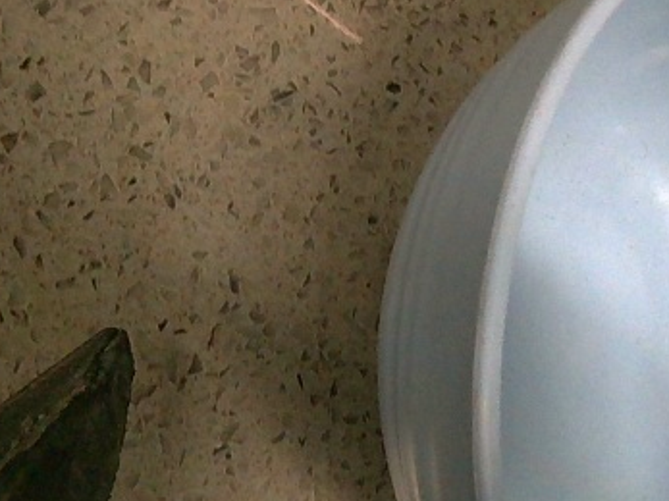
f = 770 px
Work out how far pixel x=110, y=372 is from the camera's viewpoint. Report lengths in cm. Estimated at 9.5 cm.
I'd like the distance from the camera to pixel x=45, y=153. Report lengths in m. Roughly 0.112 m.
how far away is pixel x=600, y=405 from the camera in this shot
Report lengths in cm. Approximately 15.9 cm.
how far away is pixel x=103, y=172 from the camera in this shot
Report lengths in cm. The depth is 11.6 cm.
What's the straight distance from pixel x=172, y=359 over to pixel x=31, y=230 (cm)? Around 2.8 cm, point to point.
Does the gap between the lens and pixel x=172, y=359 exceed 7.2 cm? yes
